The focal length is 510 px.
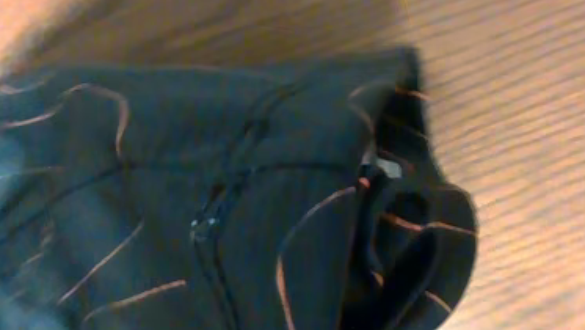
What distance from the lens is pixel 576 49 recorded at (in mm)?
167

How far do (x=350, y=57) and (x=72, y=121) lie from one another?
0.092m

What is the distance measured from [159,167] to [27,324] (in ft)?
0.251

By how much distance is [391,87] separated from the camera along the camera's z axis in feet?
0.537

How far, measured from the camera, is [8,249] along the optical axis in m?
0.174

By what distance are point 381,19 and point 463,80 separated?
0.109ft

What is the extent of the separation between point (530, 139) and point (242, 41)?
10.1 cm

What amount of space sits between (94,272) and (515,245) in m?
0.148

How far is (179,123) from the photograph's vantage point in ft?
0.536

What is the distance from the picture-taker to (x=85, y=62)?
0.541 feet

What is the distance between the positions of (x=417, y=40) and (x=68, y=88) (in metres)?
0.113

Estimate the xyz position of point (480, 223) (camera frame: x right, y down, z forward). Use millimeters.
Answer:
(66, 21, 177)

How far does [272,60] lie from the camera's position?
0.166 meters

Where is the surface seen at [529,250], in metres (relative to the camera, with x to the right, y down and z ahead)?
(0.084, 0.030, 0.179)

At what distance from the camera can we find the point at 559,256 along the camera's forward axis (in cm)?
17.9

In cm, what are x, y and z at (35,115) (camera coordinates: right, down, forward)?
(-8.3, -1.6, 16.5)

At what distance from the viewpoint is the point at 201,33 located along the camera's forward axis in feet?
0.537

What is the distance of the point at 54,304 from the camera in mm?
176
